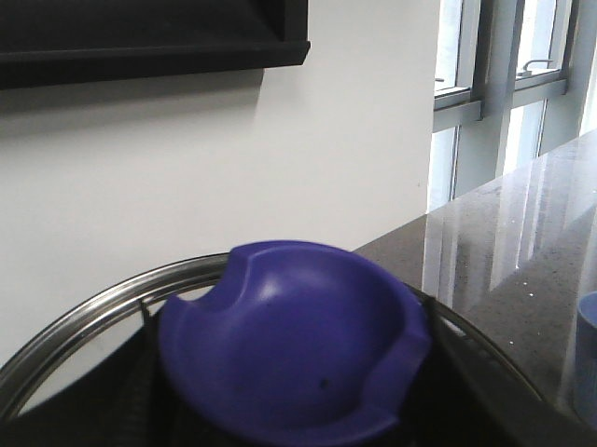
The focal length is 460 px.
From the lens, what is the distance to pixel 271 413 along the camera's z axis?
0.304 ft

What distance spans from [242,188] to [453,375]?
1.499 ft

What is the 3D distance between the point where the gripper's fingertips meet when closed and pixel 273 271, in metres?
0.017

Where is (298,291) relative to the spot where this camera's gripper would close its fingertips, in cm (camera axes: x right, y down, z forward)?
(0.0, -1.1, 0.0)

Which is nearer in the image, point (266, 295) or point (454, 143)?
point (266, 295)

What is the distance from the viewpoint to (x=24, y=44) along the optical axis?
31.4 centimetres

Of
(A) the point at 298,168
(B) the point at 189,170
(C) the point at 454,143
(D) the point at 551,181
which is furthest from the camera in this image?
(C) the point at 454,143

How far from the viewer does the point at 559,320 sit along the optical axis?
546mm

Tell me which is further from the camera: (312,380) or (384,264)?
(384,264)

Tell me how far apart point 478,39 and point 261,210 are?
118.2 cm

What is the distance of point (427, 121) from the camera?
2.535ft

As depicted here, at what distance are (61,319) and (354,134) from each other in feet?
1.772

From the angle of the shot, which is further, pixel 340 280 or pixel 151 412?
pixel 340 280

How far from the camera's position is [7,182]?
37.4cm

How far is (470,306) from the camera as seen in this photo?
57.9cm

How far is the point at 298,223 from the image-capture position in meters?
0.621

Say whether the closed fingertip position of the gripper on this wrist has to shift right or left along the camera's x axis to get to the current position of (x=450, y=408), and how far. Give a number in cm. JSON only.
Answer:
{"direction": "right", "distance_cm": 3.1}

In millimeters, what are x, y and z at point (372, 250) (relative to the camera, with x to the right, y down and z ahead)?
(116, 71, 726)

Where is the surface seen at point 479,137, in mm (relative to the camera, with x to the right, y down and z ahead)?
(608, -228, 1554)

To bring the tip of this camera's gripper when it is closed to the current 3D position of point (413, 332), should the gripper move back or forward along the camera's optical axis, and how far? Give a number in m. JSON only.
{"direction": "back", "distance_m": 0.017}

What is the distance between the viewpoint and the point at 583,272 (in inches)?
25.41

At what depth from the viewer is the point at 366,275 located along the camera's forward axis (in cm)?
11.8

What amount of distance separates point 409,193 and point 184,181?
43.8cm

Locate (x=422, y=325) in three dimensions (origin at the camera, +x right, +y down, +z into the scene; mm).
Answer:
(27, 27, 102)

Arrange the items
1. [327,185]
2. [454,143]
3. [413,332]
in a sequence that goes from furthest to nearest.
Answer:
[454,143], [327,185], [413,332]

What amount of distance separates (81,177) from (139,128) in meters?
0.068

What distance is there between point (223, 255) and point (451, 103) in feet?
4.541
